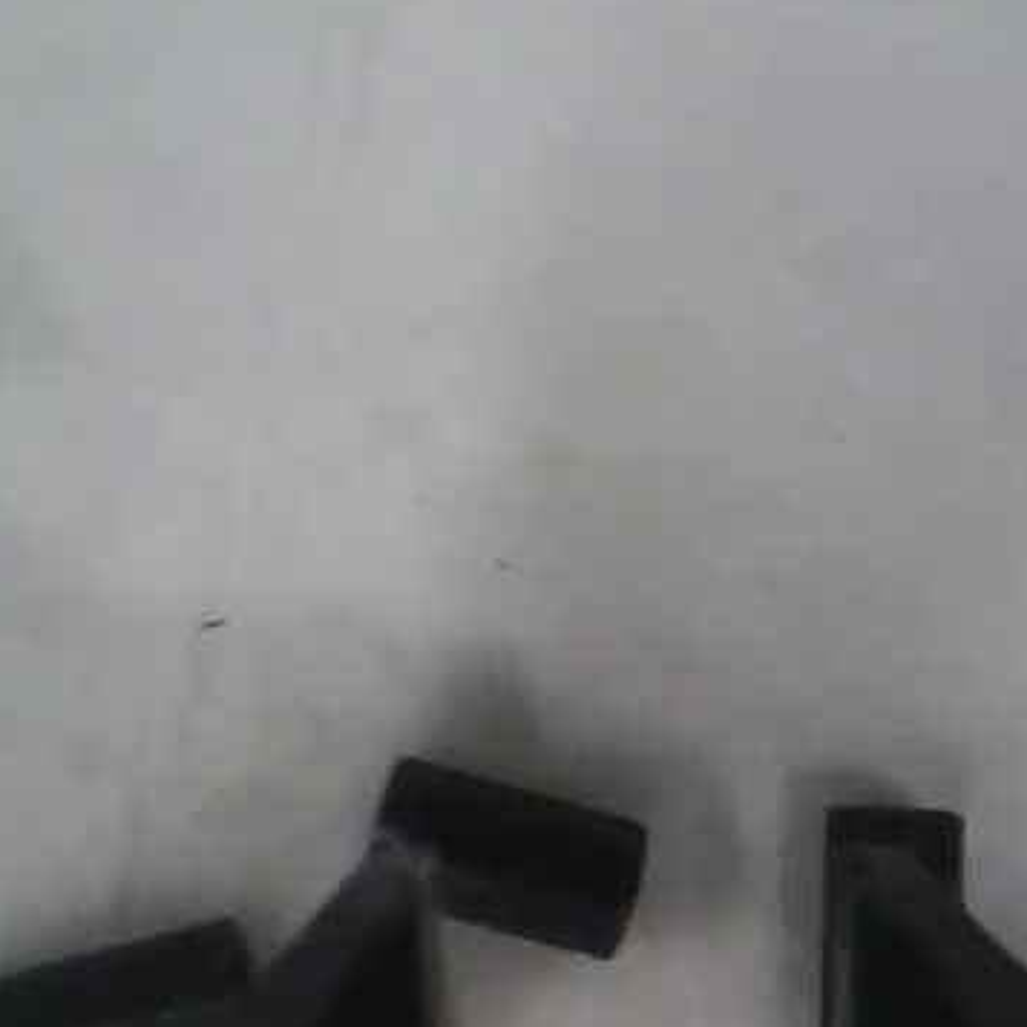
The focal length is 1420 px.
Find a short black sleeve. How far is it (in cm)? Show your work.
Position in the image: (516, 861)
Endpoints: (377, 821), (637, 896)
Span in the image = sqrt((637 - 377)**2 + (896 - 821)**2) = 271 px
Real span ~ 3.3 cm
Distance from the camera = focal length * real span / span in the image = 1420 * 3.3 / 271 = 17.3 cm
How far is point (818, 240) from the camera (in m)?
0.216
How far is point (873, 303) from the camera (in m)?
0.215
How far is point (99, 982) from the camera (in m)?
0.169
